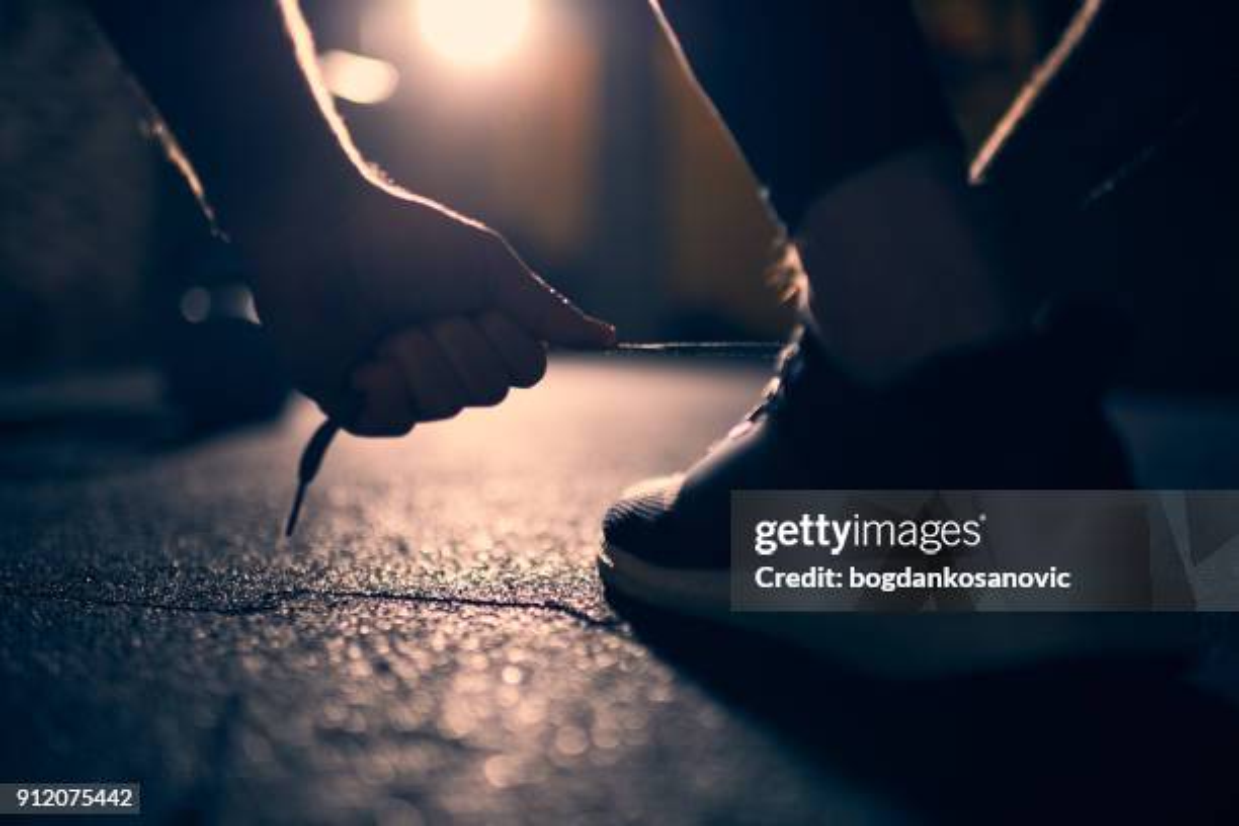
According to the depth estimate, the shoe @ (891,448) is 777 millimetres from the camera.
